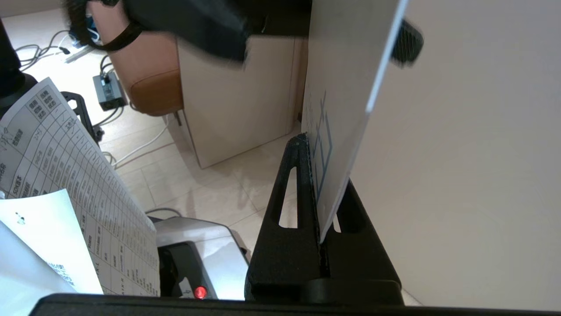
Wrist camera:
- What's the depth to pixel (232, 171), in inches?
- 43.8 in
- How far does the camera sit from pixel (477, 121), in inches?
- 16.5 in
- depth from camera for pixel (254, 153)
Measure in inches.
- 46.0 in
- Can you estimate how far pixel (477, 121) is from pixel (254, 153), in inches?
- 33.5 in
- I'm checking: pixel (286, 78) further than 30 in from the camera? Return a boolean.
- true
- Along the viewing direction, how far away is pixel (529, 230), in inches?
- 17.7 in
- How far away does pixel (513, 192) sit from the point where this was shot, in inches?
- 17.2 in
